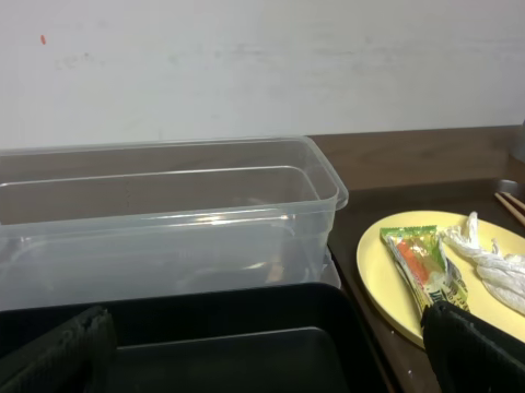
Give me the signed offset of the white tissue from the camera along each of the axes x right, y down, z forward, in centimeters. (20.9, 7.5, 28.8)
